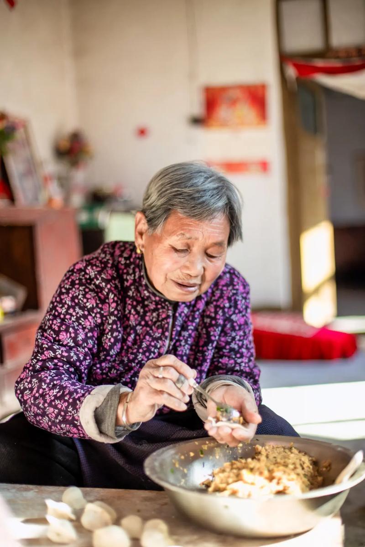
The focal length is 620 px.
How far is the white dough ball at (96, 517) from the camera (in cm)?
114.4
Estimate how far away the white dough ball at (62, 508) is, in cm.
118.5
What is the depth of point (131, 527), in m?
1.130
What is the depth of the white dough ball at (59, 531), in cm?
110.0
